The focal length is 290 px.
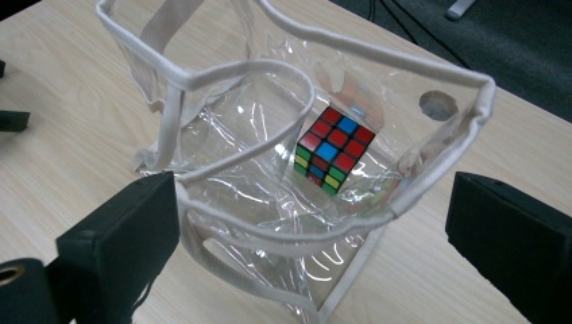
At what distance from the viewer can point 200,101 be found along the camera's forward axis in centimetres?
35.9

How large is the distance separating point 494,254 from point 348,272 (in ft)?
0.720

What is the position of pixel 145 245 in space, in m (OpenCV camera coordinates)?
(-0.034, 0.020, 0.071)

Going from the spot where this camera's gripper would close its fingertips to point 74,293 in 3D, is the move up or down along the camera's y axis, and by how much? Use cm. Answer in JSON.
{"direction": "down", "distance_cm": 2.0}

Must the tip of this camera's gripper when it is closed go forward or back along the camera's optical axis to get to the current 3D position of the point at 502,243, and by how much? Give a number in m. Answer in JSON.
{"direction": "back", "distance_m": 0.040}

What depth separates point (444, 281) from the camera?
0.279m

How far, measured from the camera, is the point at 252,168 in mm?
322

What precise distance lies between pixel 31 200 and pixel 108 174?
7.5 centimetres

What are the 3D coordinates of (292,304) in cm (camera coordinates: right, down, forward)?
(0.6, 12.9, 26.4)

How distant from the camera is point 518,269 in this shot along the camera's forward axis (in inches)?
2.69

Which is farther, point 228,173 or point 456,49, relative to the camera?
point 456,49

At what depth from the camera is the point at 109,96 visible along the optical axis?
35.8cm

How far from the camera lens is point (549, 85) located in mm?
1238

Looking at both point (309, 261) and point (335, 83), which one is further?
point (335, 83)

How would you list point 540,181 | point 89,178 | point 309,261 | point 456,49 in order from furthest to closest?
1. point 456,49
2. point 540,181
3. point 89,178
4. point 309,261

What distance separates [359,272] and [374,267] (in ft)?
0.051

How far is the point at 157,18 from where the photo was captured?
0.740 feet

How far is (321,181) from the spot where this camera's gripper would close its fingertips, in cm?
19.9

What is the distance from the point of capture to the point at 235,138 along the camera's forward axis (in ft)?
1.108

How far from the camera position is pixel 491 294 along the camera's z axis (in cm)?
27.6

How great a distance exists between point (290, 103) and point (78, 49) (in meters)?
0.296

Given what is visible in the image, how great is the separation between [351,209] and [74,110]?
34.1 centimetres

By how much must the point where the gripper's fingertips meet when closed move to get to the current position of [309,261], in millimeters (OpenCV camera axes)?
(14, 89, 169)

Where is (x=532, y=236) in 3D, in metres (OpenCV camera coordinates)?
(0.055, 0.017, 0.065)

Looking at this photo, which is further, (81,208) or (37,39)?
(37,39)

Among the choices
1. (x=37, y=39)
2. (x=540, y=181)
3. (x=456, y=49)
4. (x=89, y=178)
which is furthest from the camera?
(x=456, y=49)

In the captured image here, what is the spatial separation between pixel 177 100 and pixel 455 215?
14.2 centimetres
